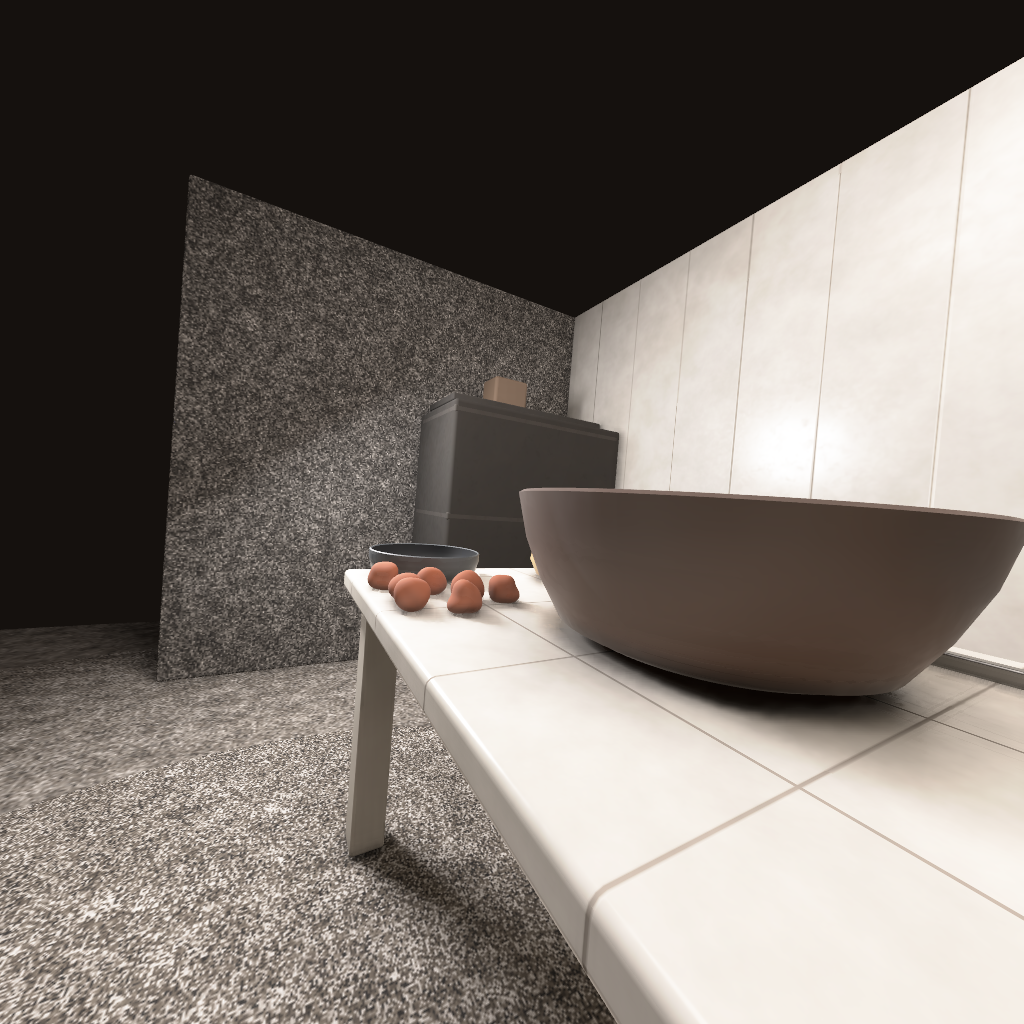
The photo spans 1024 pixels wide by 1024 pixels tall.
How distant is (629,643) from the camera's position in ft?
1.792

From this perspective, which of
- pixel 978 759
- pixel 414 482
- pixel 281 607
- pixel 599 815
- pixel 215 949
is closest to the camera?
pixel 599 815

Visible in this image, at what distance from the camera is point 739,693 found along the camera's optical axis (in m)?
0.515

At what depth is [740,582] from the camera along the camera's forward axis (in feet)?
1.414

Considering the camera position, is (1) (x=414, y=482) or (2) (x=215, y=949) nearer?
(2) (x=215, y=949)

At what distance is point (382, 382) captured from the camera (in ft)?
7.595

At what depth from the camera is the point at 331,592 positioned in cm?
224.2

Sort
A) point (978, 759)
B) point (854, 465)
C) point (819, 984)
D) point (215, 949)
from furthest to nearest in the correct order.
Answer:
point (854, 465) > point (215, 949) > point (978, 759) > point (819, 984)

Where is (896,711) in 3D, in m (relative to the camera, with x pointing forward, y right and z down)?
(0.499, 0.473, 0.245)

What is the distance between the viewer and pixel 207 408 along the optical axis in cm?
193.1

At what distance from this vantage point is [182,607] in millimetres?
1925

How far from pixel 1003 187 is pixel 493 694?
1.979 m

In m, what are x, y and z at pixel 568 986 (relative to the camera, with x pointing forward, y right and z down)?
(0.816, 0.114, 0.954)

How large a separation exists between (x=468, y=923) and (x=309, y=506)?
6.083 feet

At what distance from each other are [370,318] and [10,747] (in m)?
2.270

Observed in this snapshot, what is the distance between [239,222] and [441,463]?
1495mm

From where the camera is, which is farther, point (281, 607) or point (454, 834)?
point (281, 607)

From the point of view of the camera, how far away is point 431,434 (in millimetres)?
2229

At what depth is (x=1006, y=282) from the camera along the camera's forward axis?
1.160 metres

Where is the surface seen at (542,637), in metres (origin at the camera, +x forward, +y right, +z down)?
(0.676, 0.051, 0.209)

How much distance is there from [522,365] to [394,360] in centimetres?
86.4

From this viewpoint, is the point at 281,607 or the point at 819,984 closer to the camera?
the point at 819,984

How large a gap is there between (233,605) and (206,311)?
4.639 feet
